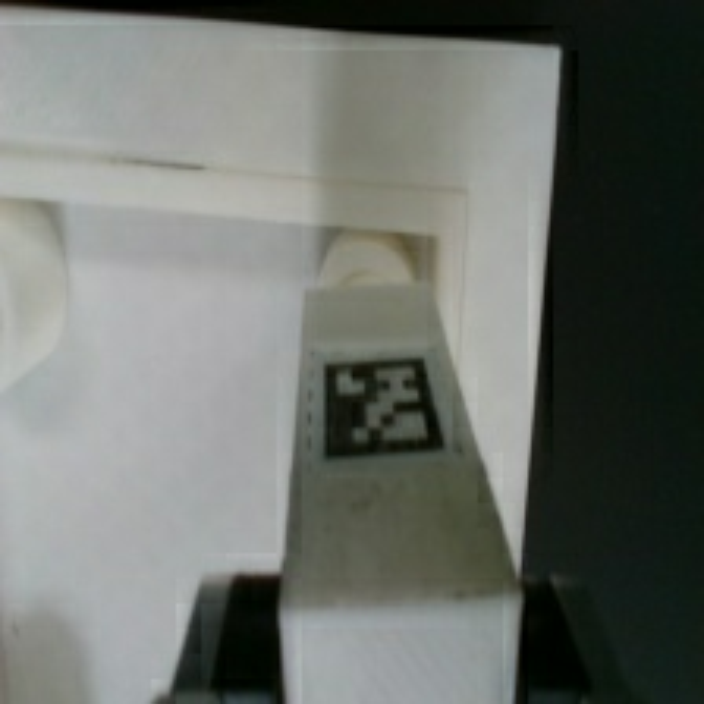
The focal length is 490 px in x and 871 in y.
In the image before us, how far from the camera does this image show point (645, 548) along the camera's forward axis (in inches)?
6.73

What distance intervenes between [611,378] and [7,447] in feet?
0.671

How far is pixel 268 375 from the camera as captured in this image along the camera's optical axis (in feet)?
0.541

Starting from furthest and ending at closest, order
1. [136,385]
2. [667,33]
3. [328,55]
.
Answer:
1. [136,385]
2. [667,33]
3. [328,55]

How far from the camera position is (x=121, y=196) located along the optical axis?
0.131 metres

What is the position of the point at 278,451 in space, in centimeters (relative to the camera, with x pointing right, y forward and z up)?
(-2.7, 16.9, -2.0)

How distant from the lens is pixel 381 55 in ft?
0.404

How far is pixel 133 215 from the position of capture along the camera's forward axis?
158 mm

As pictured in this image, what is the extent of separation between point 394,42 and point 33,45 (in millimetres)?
92

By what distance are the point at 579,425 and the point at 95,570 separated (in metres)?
0.171

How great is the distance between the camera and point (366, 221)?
0.425 feet

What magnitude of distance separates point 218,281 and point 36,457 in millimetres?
76

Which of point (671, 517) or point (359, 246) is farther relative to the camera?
point (671, 517)

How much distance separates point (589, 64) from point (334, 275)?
0.083m

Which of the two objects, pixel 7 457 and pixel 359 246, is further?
pixel 7 457

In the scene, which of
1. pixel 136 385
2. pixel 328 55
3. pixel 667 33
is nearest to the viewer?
pixel 328 55

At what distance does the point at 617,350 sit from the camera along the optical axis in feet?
0.525

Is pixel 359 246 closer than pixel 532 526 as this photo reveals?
Yes

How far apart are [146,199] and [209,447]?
57mm

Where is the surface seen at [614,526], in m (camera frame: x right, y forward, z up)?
(0.088, 0.170, -0.035)

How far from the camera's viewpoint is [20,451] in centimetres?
17.3

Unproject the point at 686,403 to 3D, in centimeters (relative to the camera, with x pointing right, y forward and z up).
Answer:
(10.7, 16.2, -1.1)

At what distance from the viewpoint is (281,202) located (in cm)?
13.0
